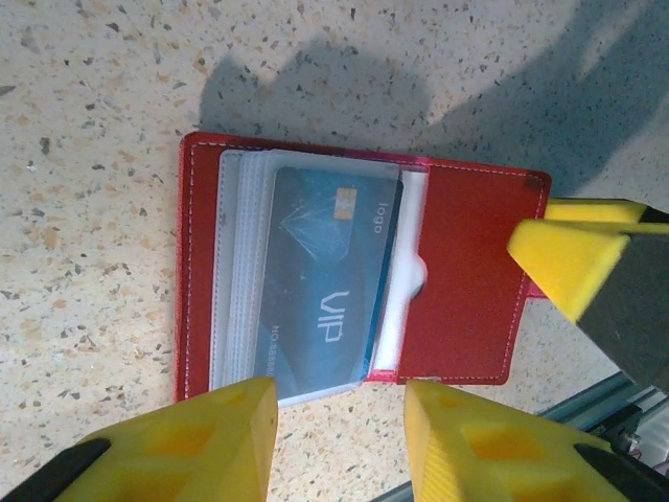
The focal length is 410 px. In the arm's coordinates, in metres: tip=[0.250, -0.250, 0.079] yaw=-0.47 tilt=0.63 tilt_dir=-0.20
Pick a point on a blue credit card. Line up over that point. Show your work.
Blue credit card: pixel (332, 222)
Where the gripper would land: (247, 310)
Gap right in the image ≈ 0.032 m
Gap up in the image ≈ 0.026 m
Image right, in the arm's axes = (cos(yaw), sin(yaw)) = (cos(-0.47), sin(-0.47)) = (0.892, -0.453)
Image up, in the arm's axes = (-sin(yaw), cos(yaw)) = (0.453, 0.892)
Move = gap right × image right + gap up × image up = 0.032 × (0.892, -0.453) + 0.026 × (0.453, 0.892) = (0.040, 0.009) m
New position = tip + move = (0.250, -0.250) + (0.040, 0.009) = (0.290, -0.241) m
Length of the move = √(0.040² + 0.009²) = 0.041 m
Lined up before moving (within 0.02 m)? 0.041 ≥ 0.02, so no
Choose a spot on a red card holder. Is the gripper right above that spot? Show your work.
Red card holder: pixel (463, 318)
Where the gripper would land: (247, 310)
Gap right in the image ≈ 0.101 m
Gap up in the image ≈ -0.028 m
Image right, in the arm's axes = (cos(yaw), sin(yaw)) = (cos(-0.47), sin(-0.47)) = (0.892, -0.453)
Image up, in the arm's axes = (-sin(yaw), cos(yaw)) = (0.453, 0.892)
Move = gap right × image right + gap up × image up = 0.101 × (0.892, -0.453) + (-0.028) × (0.453, 0.892) = (0.077, -0.071) m
New position = tip + move = (0.250, -0.250) + (0.077, -0.071) = (0.327, -0.321) m
Length of the move = √(0.077² + (-0.071)²) = 0.105 m
Lined up (within 0.02 m)? 0.105 ≥ 0.02, so no
